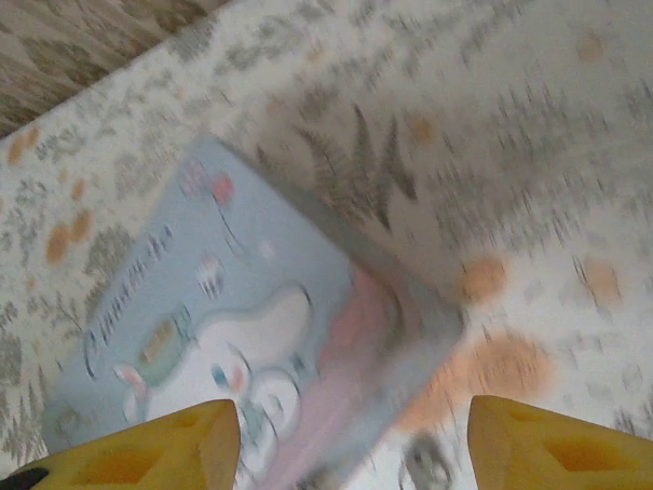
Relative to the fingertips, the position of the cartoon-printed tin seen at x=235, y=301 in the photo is higher.
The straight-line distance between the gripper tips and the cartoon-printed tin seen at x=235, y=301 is 7.6 centimetres.
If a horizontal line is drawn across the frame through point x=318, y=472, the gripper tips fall above it.
